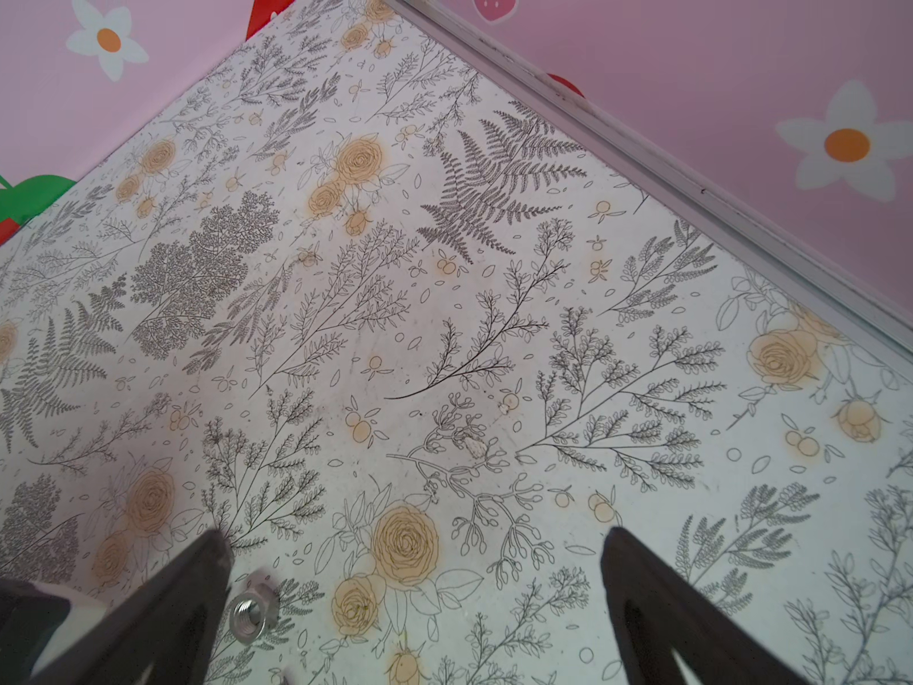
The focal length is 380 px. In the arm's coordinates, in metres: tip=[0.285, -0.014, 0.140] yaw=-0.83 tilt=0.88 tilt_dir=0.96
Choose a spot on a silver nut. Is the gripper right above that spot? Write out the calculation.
Silver nut: pixel (252, 609)
Going straight down, the gripper lands at: (475, 528)
Offset right in the picture ~ -0.131 m
Offset up in the picture ~ -0.043 m
Picture right, in the arm's axes = (cos(yaw), sin(yaw)) = (cos(-0.83), sin(-0.83)) = (0.675, -0.738)
Picture up, in the arm's axes = (-sin(yaw), cos(yaw)) = (0.738, 0.675)
Move = offset right * picture right + offset up * picture up = -0.131 * (0.675, -0.738) + (-0.043) * (0.738, 0.675) = (-0.120, 0.068) m
Goal = tip + move = (0.285, -0.014) + (-0.120, 0.068) = (0.165, 0.054) m
Length of the move = sqrt((-0.120)**2 + 0.068**2) = 0.138 m
Lined up (within 0.02 m)? 0.138 >= 0.02, so no
